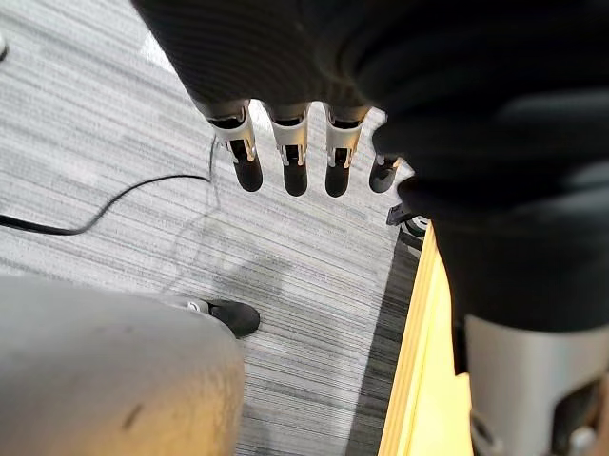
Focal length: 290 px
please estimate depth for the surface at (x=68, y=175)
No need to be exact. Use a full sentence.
The surface at (x=68, y=175) lies at roughly 519 mm from the camera.
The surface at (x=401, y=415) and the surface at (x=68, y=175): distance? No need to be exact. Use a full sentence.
The estimated distance from the surface at (x=68, y=175) to the surface at (x=401, y=415) is 712 mm.
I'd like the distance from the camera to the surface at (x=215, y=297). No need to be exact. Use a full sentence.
The distance from the camera to the surface at (x=215, y=297) comes out to 572 mm.
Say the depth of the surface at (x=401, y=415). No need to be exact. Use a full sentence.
The image puts the surface at (x=401, y=415) at a depth of 470 mm.
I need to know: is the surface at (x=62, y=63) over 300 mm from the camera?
Yes.
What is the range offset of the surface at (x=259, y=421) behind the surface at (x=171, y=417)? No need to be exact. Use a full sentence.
How much farther the surface at (x=259, y=421) is than the surface at (x=171, y=417) from the camera: 429 mm.
